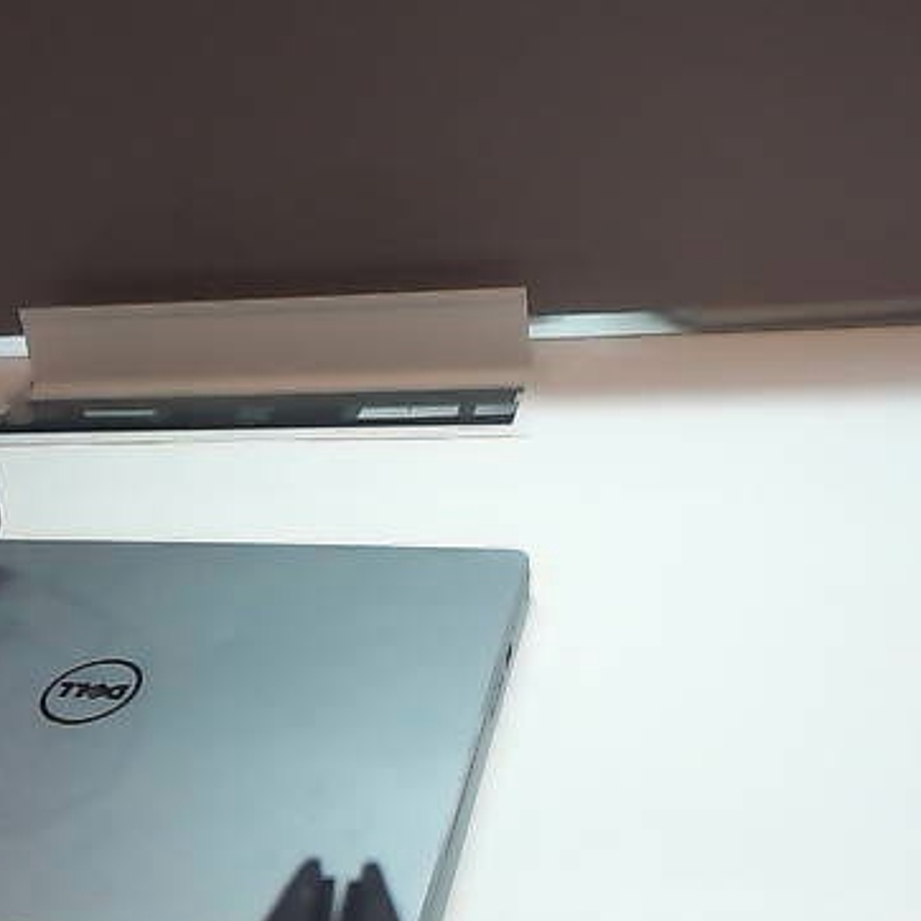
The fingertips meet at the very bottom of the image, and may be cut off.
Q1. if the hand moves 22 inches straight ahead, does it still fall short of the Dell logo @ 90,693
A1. no

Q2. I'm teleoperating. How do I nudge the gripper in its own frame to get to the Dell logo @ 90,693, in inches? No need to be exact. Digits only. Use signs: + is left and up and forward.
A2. [6, -10, 11]

